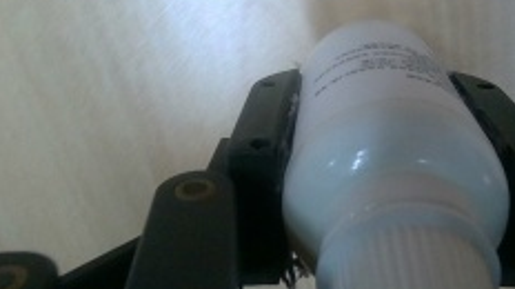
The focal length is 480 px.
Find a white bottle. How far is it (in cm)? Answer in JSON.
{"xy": [398, 203], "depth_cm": 6.3}
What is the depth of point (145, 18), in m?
0.130
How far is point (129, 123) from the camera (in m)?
0.141
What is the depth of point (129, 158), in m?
0.145
